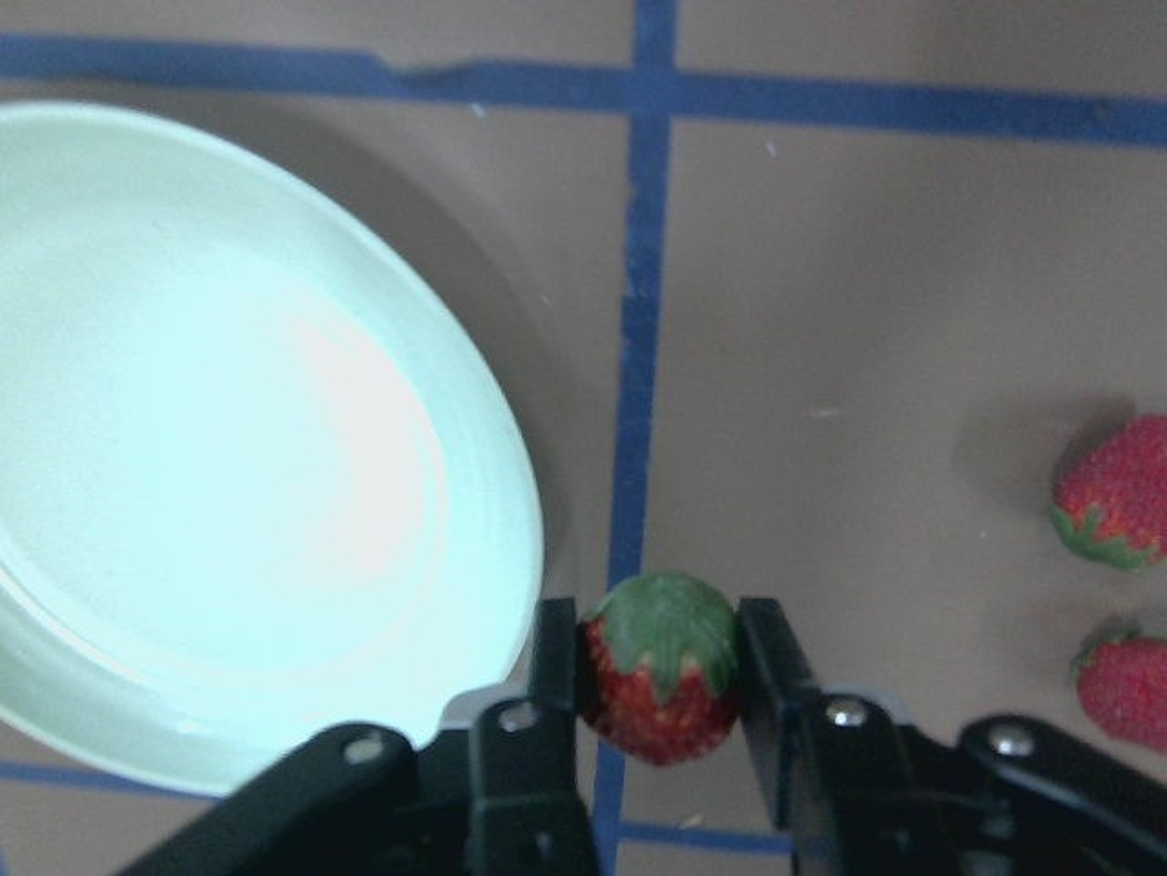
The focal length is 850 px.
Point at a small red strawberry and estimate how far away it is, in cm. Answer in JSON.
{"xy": [662, 652], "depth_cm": 14.2}
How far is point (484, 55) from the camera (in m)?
0.192
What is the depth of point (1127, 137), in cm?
19.1
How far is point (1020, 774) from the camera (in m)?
0.098
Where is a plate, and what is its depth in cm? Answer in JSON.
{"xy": [274, 528], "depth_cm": 24.3}
